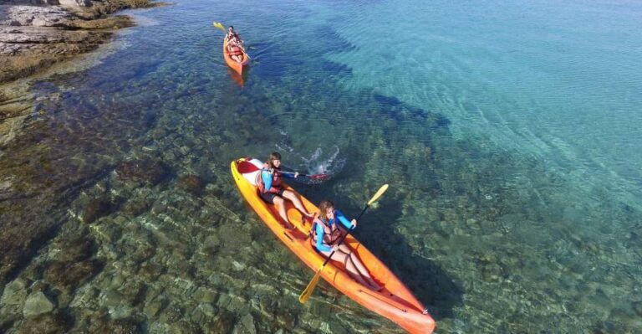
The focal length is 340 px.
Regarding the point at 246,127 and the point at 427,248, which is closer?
the point at 427,248

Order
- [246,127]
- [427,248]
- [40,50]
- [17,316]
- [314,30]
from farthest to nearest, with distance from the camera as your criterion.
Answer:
[314,30] > [40,50] > [246,127] > [427,248] > [17,316]

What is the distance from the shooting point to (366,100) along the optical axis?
15.6 metres

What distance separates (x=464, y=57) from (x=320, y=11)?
1558 cm

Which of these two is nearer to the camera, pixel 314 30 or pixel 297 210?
pixel 297 210

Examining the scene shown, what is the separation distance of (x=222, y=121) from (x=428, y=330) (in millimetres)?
10217

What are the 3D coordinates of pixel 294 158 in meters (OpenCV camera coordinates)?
(-0.90, -0.29, 11.58)

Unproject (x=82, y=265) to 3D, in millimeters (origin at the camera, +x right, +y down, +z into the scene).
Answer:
(-5194, 2147, 7332)

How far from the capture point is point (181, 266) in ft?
24.7

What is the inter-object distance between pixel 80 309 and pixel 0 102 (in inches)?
457

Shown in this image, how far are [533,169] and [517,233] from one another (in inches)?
141

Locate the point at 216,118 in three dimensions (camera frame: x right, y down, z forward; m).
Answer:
(-4.10, -1.91, 13.27)

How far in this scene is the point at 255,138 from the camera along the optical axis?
486 inches

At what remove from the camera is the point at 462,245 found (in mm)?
8500

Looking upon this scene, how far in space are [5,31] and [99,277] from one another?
66.5 feet

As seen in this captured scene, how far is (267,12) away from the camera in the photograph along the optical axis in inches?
1172

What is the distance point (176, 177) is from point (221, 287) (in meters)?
4.29

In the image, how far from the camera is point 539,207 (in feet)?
32.6

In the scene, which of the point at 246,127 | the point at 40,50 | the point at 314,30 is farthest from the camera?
the point at 314,30

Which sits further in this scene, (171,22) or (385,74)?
(171,22)

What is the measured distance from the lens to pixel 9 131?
37.1 feet

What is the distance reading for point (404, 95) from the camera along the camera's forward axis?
53.5 feet

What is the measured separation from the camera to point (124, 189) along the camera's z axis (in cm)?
942
